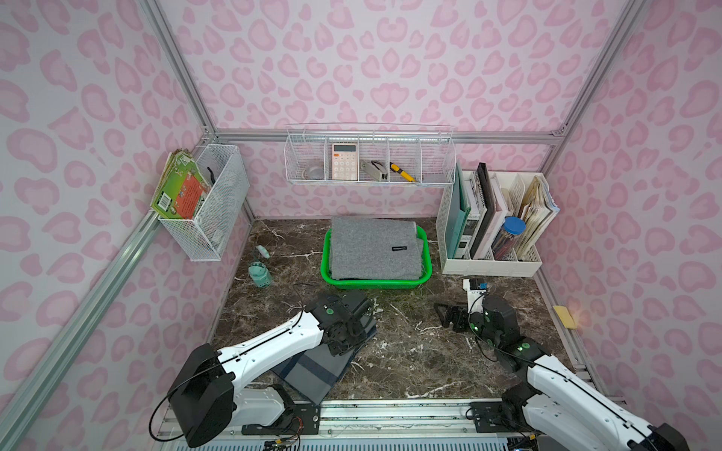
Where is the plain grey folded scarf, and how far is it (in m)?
(361, 247), 0.975 m
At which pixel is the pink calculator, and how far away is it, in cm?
(344, 155), 96.3 cm
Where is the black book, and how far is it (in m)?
(481, 172), 0.940 m
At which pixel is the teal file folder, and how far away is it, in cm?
(458, 212), 82.1 cm
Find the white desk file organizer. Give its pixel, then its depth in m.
(486, 222), 0.866 m
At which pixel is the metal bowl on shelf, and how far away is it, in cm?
(316, 173), 99.1 cm
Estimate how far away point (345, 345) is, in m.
0.698
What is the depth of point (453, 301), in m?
0.976
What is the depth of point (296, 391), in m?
0.785
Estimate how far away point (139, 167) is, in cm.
69.1
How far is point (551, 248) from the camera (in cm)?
107.9
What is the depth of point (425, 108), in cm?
92.2
